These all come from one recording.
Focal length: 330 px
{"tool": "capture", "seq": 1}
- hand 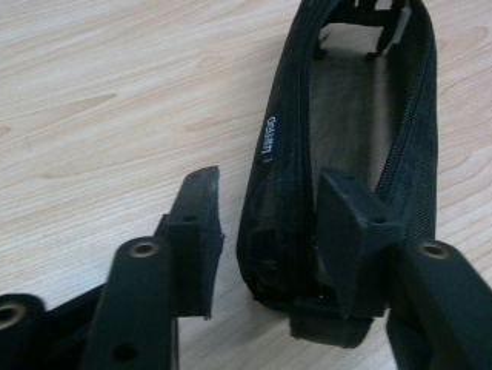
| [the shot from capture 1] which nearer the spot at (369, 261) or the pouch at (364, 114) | The spot at (369, 261) |
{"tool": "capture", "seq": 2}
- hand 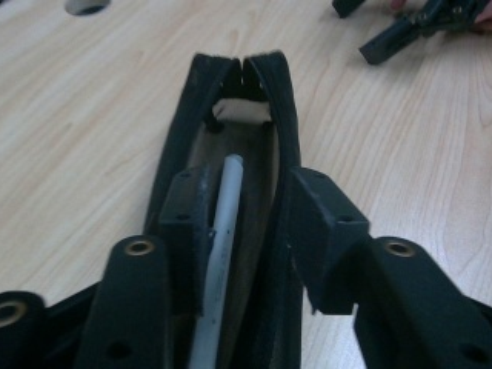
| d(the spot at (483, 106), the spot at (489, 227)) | 10.9 centimeters |
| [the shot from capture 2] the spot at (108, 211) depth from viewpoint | 21.5 centimeters |
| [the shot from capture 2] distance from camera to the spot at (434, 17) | 26.2 centimeters |
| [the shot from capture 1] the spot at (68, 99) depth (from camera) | 23.2 centimeters |
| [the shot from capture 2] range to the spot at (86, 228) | 20.8 centimeters |
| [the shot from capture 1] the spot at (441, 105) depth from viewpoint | 22.8 centimeters |
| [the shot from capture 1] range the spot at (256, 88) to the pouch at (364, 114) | 7.7 centimeters |
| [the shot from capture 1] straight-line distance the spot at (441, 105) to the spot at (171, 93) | 18.6 centimeters |
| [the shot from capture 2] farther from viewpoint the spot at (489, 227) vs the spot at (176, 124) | The spot at (489, 227) |
